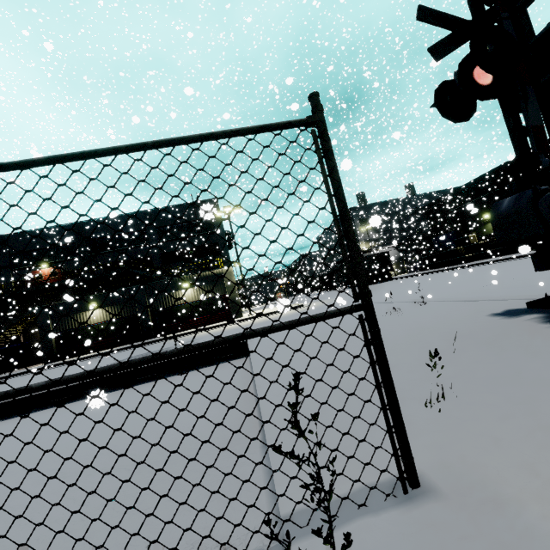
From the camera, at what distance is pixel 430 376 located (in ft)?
8.43

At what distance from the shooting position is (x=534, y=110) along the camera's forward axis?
13.9 ft

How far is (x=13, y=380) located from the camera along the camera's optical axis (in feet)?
58.2

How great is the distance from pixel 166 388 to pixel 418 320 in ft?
19.4

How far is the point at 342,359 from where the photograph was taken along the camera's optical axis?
383cm

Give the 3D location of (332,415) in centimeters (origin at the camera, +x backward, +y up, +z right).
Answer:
(-227, -116, 47)

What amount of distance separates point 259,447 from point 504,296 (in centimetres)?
578

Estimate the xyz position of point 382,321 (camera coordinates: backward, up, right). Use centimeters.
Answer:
(-606, -103, 238)

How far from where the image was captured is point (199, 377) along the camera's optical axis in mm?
6965

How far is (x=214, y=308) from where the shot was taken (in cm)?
2403

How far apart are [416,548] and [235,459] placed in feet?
5.02

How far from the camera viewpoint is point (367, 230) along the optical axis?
165 feet

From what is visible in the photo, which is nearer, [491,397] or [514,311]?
[491,397]

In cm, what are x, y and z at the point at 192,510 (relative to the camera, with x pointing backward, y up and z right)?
(-175, -149, -53)

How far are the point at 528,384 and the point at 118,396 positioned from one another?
799cm

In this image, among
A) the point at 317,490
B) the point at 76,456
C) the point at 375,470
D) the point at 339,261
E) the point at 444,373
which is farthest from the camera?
the point at 339,261

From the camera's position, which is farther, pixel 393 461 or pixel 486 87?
pixel 486 87

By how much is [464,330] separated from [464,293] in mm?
6714

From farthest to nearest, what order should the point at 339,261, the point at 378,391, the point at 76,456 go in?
the point at 339,261 > the point at 76,456 > the point at 378,391

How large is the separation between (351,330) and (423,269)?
35718 mm

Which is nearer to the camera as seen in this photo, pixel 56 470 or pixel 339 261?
pixel 56 470

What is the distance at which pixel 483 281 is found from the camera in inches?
461

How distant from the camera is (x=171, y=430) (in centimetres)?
398
